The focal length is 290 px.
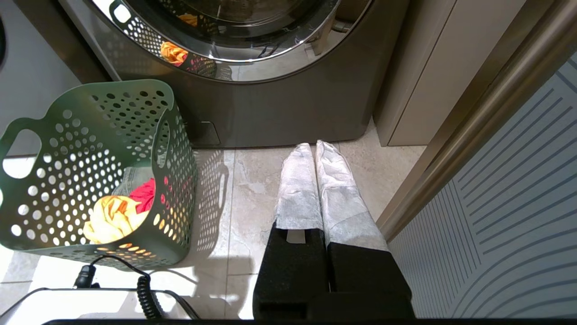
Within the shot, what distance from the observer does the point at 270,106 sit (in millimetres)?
764

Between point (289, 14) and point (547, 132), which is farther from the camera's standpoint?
point (289, 14)

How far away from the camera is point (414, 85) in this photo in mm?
706

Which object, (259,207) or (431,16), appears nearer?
(431,16)

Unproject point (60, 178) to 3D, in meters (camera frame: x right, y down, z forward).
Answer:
(-0.517, 0.040, 0.638)

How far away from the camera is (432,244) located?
49.8 cm

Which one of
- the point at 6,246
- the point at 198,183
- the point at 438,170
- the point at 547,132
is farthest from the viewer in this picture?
the point at 198,183

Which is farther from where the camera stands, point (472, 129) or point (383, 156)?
point (383, 156)

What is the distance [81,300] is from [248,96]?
640 millimetres

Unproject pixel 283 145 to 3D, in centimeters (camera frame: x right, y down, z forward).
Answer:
(-2.9, -4.8, 93.0)

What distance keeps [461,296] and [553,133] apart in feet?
0.95

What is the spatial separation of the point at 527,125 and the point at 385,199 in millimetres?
583

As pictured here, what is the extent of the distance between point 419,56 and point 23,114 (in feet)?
3.31

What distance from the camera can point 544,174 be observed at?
274mm

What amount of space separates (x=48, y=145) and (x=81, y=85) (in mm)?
150

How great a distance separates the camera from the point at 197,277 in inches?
28.91

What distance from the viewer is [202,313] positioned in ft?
2.24

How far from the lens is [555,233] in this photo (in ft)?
0.89

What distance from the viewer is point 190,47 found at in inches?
23.16

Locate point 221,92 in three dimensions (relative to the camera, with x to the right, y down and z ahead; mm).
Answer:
(-175, -168, 717)

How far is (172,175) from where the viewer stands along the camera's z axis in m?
0.63

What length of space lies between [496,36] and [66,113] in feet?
3.13

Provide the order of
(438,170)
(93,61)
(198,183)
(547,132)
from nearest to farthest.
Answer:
(547,132) < (438,170) < (93,61) < (198,183)
